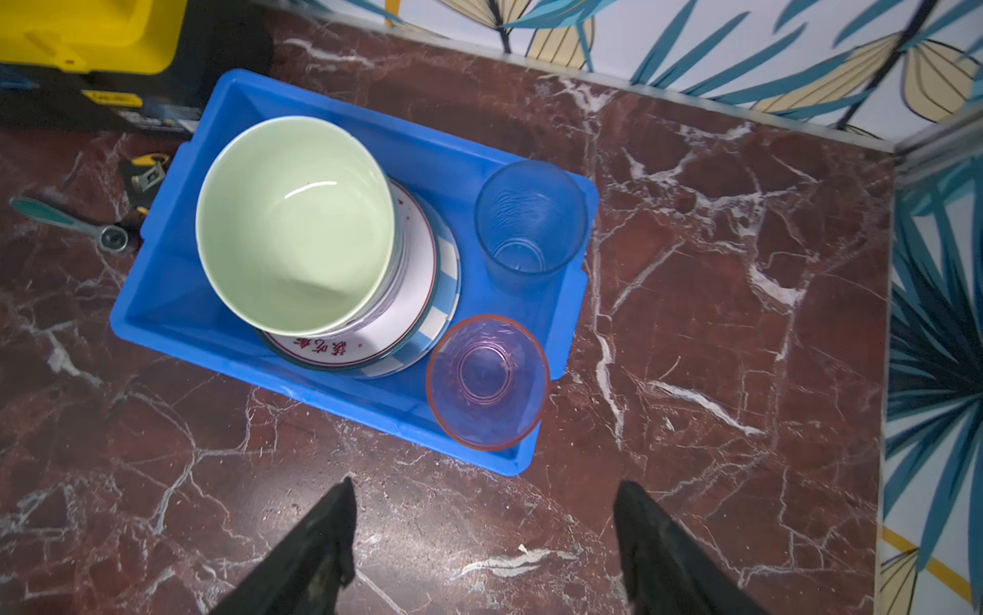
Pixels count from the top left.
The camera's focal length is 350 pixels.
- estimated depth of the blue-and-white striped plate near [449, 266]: 14.6 inches
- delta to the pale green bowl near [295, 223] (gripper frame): 6.6 inches to the left / 0.1 inches up / 10.0 inches forward
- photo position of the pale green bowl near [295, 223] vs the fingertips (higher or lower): higher
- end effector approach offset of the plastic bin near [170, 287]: 9.1 inches
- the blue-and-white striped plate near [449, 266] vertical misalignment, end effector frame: 1.9 inches down
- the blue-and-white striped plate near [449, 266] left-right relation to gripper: left
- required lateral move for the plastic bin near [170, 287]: left
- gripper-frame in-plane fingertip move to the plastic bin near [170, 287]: 11.2 inches to the left / 1.8 inches down
